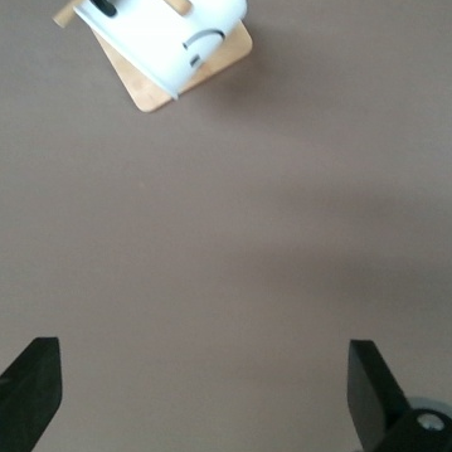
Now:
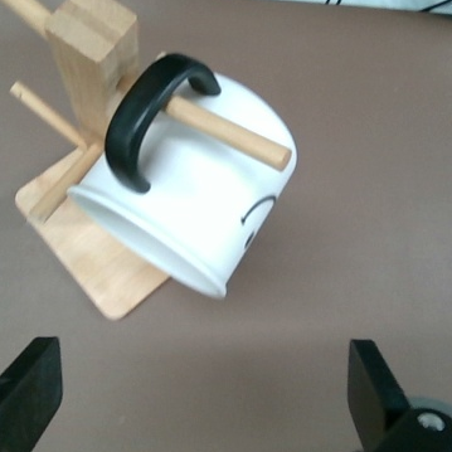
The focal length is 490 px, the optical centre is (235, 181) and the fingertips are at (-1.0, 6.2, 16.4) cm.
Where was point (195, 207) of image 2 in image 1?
[147, 31]
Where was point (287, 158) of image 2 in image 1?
[187, 7]
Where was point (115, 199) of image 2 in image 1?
[95, 18]
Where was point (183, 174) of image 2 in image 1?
[140, 5]
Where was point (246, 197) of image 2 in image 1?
[185, 28]
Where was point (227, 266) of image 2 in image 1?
[175, 80]
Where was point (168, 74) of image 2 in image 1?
out of view
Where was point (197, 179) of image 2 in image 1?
[149, 11]
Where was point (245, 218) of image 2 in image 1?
[188, 45]
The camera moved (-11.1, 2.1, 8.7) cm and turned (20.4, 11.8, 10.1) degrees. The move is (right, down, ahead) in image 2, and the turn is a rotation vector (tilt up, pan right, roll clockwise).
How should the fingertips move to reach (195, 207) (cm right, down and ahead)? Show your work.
In image 1: (147, 31)
Lens distortion: small
Without the rotation = (147, 31) rotated by (-20.4, -11.8, -10.1) degrees = (32, 233)
Parallax in x = 32 − 195 = -163 px
Pixels from centre = 32 − 235 = -203 px
Depth = (focal length × move right − pixels from centre × move ahead) ÷ parallax = (490 × (-11.1) − (-203) × 8.7) ÷ (-163) = (-5439 − (-1766.1)) ÷ (-163) = -3672.9 ÷ (-163) = 22.5 cm
Right of the camera = (x − centre x) × depth ÷ focal length = (195 − 235) × 22.5 ÷ 490 = -1.8 cm
Down from the camera = (y − centre y) × depth ÷ focal length = (207 − 181) × 22.5 ÷ 490 = 1.2 cm
From the fingertips = (right, down, depth) − fingertips = (-1.8, 1.2, 22.5) − (-1.0, 6.2, 16.4) = (-0.8, -5.0, 6.1) cm
Between the fingers? no
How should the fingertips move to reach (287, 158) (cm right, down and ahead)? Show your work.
In image 1: (187, 7)
Lens distortion: small
Without the rotation = (187, 7) rotated by (-20.4, -11.8, -10.1) degrees = (72, 204)
Parallax in x = 72 − 287 = -215 px
Pixels from centre = 72 − 235 = -163 px
Depth = (focal length × move right − pixels from centre × move ahead) ÷ parallax = (490 × (-11.1) − (-163) × 8.7) ÷ (-215) = (-5439 − (-1418.1)) ÷ (-215) = -4020.9 ÷ (-215) = 18.7 cm
Right of the camera = (x − centre x) × depth ÷ focal length = (287 − 235) × 18.7 ÷ 490 = 2.0 cm
Down from the camera = (y − centre y) × depth ÷ focal length = (158 − 181) × 18.7 ÷ 490 = -0.9 cm
From the fingertips = (right, down, depth) − fingertips = (2.0, -0.9, 18.7) − (-1.0, 6.2, 16.4) = (3.0, -7.1, 2.3) cm
Between the fingers? no
